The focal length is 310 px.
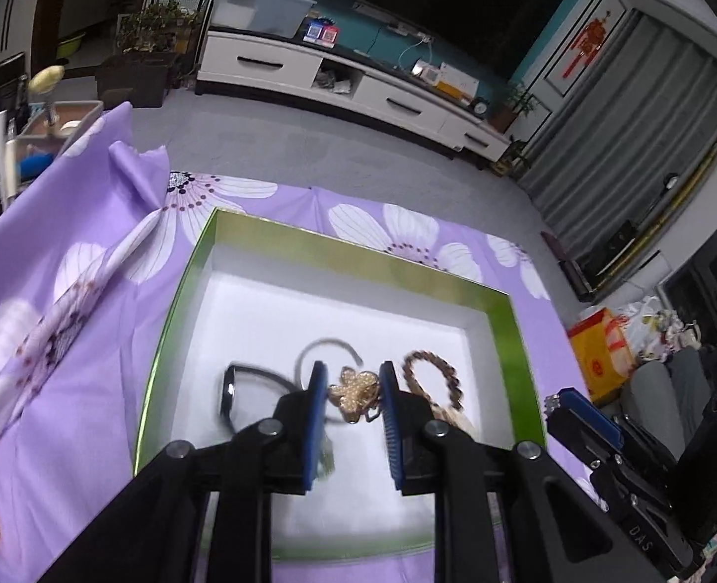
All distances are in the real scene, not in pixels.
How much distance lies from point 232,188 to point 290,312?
0.542ft

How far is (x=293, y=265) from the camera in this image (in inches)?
9.25

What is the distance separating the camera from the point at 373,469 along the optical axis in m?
0.201

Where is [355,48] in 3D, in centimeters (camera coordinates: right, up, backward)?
(-0.7, 143.7, -139.0)

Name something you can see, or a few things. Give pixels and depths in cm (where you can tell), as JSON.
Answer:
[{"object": "green box", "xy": [352, 255], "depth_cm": 22.7}, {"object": "black band", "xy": [229, 392]}, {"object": "thin silver bangle", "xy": [323, 341]}]

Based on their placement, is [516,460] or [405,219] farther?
[405,219]

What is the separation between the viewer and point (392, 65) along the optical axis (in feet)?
4.746

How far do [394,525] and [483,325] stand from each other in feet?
0.693

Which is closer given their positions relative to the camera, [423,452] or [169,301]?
[423,452]

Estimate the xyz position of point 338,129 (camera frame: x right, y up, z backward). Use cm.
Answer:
(-10.4, 86.4, -146.6)

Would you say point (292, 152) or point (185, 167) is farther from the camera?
point (292, 152)

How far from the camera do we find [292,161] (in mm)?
1139

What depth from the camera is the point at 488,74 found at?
5.185ft

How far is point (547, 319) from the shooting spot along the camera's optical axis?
438 millimetres

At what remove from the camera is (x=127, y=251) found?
179 mm

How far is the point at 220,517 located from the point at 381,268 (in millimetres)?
210

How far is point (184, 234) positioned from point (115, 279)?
8.0 centimetres

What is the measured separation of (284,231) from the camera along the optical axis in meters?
0.206
